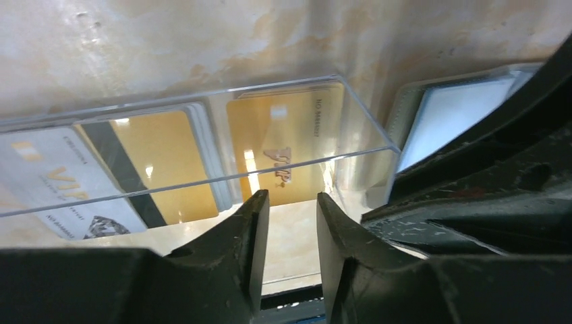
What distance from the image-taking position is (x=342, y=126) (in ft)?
0.553

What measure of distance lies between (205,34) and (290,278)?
0.261 m

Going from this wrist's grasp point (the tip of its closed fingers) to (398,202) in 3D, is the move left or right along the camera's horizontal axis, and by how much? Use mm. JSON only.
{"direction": "right", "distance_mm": 47}

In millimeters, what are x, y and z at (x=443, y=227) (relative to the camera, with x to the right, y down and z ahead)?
(62, 27, 118)

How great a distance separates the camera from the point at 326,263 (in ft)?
0.343

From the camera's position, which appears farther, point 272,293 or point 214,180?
point 272,293

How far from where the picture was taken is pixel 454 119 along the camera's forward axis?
17.1 cm

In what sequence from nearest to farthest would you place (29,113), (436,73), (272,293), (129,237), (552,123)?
(552,123)
(29,113)
(436,73)
(129,237)
(272,293)

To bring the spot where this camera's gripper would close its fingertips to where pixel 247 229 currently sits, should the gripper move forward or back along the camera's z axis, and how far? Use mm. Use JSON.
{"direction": "back", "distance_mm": 56}

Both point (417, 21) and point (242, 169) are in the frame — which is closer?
point (417, 21)

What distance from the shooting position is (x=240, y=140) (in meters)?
0.165

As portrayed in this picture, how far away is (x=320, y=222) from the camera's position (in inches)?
4.97

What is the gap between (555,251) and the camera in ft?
0.332

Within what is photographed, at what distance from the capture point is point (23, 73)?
125 millimetres

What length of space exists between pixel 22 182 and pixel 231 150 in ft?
0.379

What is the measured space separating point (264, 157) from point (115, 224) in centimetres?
10.6

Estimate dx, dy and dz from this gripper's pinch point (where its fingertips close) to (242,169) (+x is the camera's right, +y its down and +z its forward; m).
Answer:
(-0.029, -0.015, 0.029)

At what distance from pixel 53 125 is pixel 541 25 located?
0.261 m

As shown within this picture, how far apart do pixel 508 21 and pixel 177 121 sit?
0.593ft

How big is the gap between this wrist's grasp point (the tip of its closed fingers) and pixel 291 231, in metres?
0.107

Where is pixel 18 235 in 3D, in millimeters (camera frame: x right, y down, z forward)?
(-180, 49, 190)

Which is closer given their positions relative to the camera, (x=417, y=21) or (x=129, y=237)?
(x=417, y=21)

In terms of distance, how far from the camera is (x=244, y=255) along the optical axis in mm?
82

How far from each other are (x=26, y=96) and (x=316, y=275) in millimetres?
281

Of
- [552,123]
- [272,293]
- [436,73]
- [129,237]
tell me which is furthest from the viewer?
[272,293]

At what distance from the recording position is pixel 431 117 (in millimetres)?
163

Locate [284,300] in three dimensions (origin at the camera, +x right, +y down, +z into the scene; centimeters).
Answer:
(-0.7, 16.7, 35.2)
